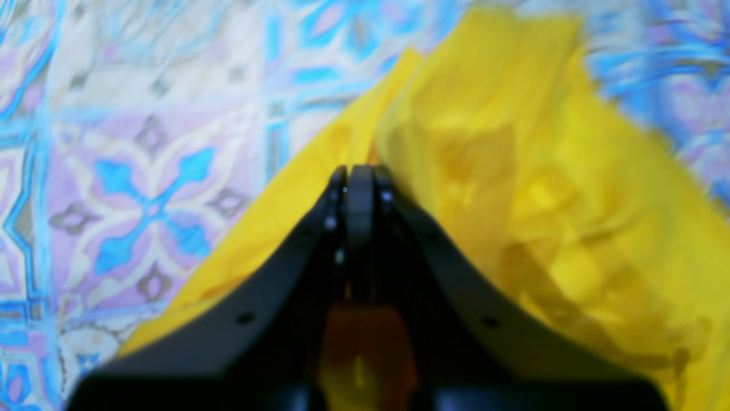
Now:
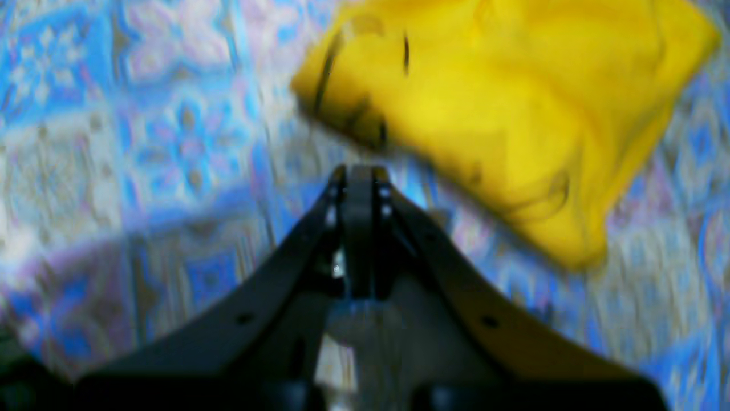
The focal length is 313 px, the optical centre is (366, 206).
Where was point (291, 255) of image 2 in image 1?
on the gripper
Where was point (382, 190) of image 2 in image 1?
on the gripper
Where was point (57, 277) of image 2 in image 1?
out of view
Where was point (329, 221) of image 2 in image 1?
on the gripper
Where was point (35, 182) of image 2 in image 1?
out of view
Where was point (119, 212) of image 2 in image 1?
out of view
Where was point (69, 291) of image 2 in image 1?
out of view
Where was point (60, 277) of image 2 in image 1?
out of view
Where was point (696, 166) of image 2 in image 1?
out of view
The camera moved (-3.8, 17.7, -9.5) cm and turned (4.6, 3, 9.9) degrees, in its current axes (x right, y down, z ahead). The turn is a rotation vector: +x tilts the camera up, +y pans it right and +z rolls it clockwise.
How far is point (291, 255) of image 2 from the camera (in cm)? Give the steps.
In image 1: it moves with the camera, so can't triangulate
Depth by eye: about 7.8 cm
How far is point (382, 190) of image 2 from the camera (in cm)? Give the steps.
In image 1: it moves with the camera, so can't triangulate
Depth by eye: about 10.3 cm
